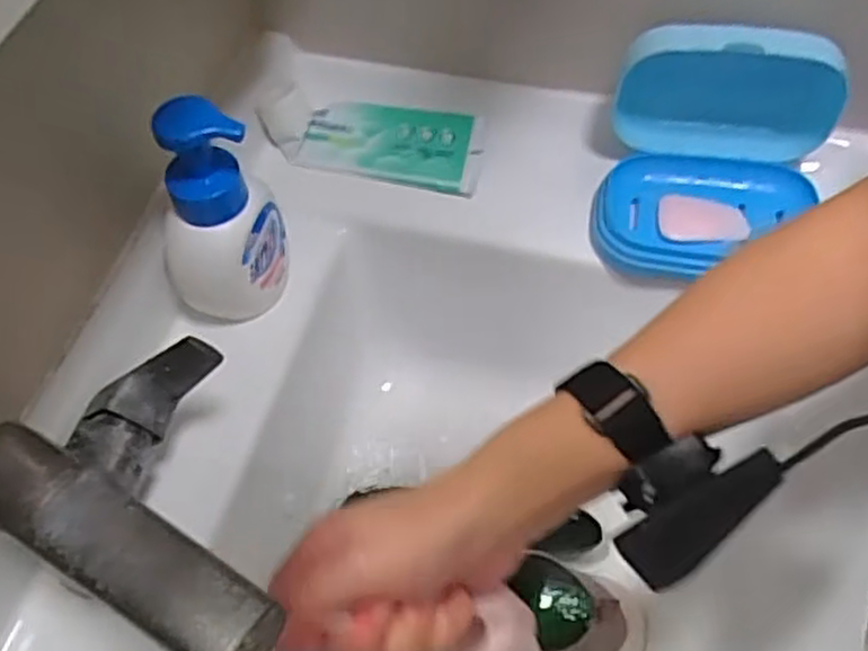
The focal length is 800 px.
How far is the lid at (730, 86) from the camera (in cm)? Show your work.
Edge pixels: (617, 83), (847, 100)
True size ≈ 15.7 cm
Apparent size = √((847 − 617)² + (100 − 83)²) = 231 px
Depth = focal length × true size / apparent size = 800 × 15.7 / 231 = 54.4 cm
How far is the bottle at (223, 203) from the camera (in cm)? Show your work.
Edge pixels: (207, 98), (229, 321)
True size ≈ 14.0 cm
Apparent size = √((229 − 207)² + (321 − 98)²) = 224 px
Depth = focal length × true size / apparent size = 800 × 14.0 / 224 = 50.0 cm
